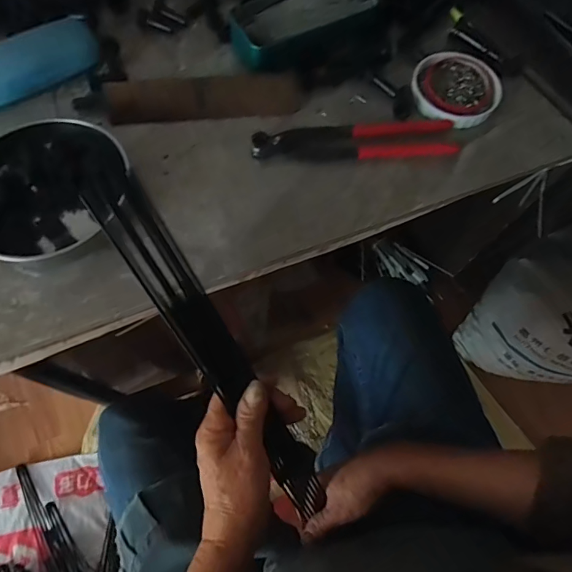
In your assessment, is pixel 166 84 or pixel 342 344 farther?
pixel 342 344

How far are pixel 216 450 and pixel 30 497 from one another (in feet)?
3.013

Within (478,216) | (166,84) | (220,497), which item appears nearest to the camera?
(220,497)

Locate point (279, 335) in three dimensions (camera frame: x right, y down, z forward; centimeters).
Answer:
(-1.7, 12.7, 109.5)

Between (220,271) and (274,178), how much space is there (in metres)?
0.104

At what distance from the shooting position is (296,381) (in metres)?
1.098

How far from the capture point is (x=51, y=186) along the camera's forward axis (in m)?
0.370

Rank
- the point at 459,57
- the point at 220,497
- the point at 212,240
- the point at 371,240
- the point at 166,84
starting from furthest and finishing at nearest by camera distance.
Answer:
the point at 371,240 → the point at 459,57 → the point at 166,84 → the point at 212,240 → the point at 220,497

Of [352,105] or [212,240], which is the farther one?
[352,105]

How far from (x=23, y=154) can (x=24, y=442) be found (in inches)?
35.86

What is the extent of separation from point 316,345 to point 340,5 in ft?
2.779

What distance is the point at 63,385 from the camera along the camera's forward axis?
0.621m

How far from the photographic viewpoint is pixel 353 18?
463mm

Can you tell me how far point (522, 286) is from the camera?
95.2 centimetres

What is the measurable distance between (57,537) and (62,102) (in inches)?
36.96

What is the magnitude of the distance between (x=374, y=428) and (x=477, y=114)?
0.374m

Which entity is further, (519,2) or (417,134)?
(519,2)

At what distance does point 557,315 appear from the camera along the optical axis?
88.2 cm

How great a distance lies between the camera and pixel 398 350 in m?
0.544

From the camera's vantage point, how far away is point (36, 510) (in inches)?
38.20

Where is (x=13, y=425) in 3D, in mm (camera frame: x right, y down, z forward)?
(-660, 336, 1030)

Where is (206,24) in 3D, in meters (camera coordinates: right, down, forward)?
(-0.090, -0.295, 0.480)

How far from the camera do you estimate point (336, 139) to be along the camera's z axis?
1.353 ft
